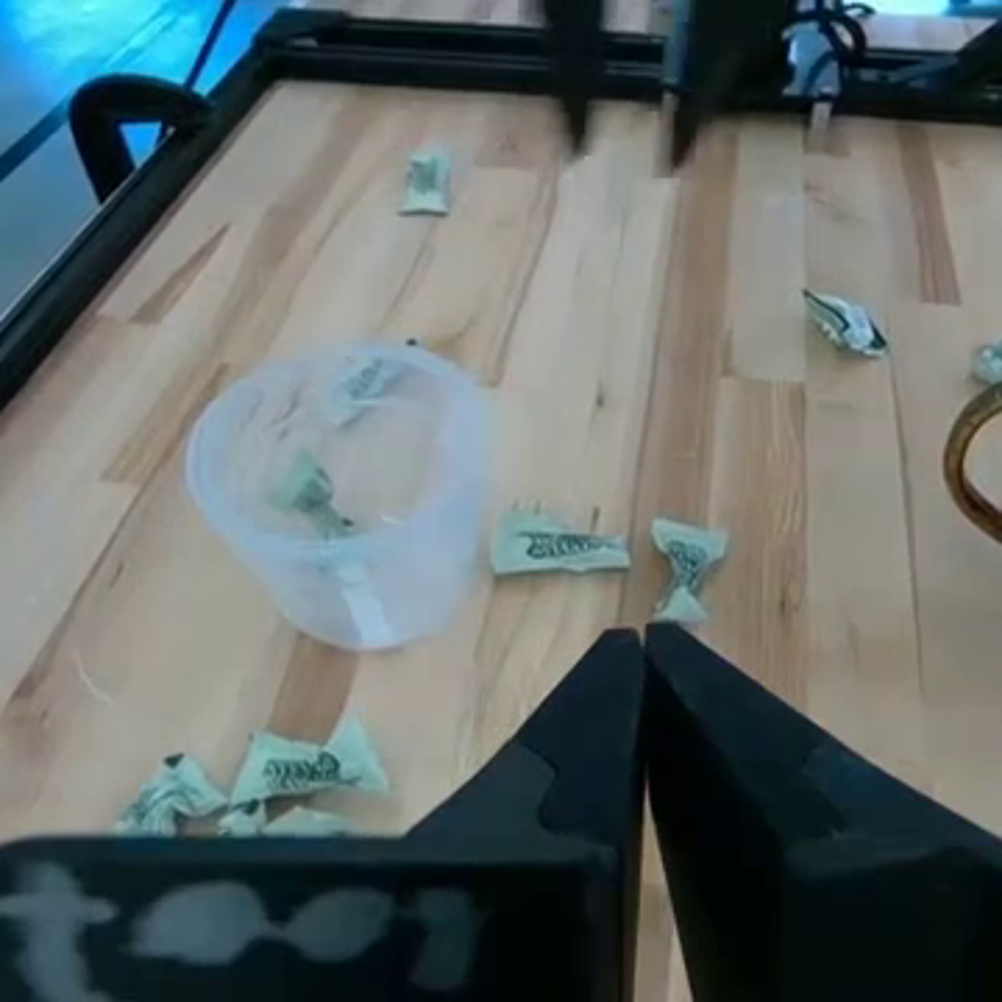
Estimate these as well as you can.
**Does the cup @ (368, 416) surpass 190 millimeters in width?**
No

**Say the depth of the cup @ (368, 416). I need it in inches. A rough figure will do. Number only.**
15

